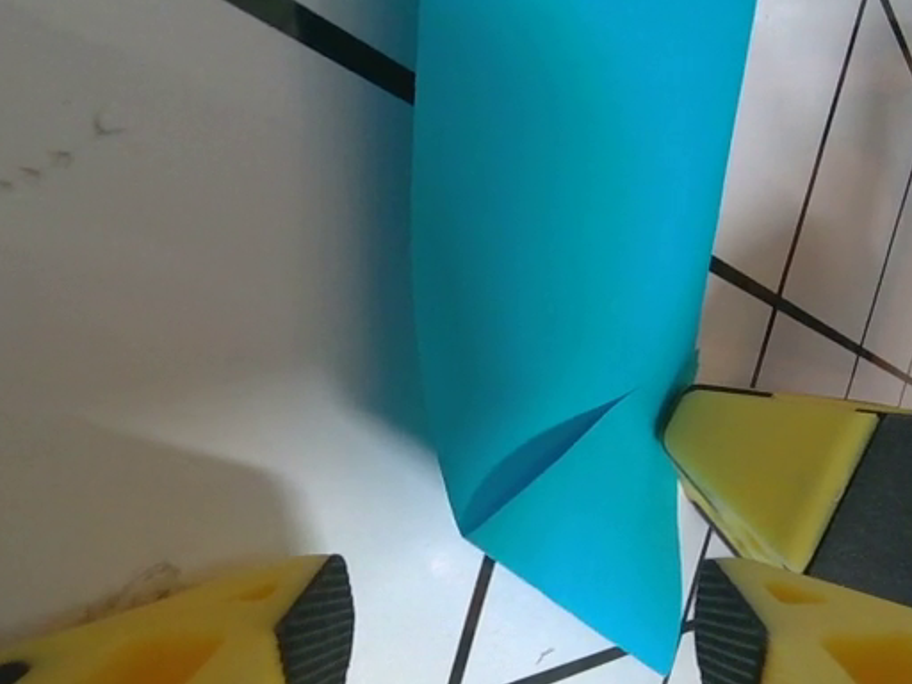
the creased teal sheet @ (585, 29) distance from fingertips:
3 in.
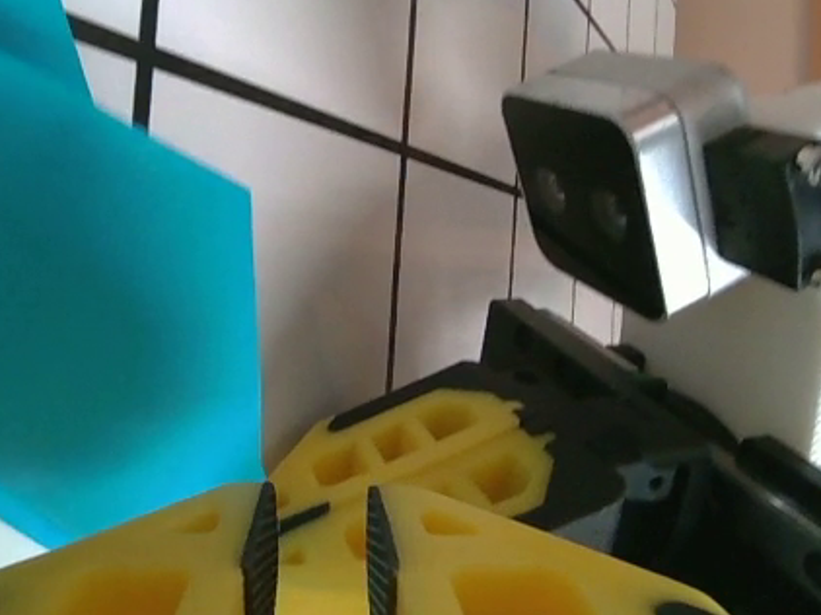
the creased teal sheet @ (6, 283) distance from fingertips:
2 in.
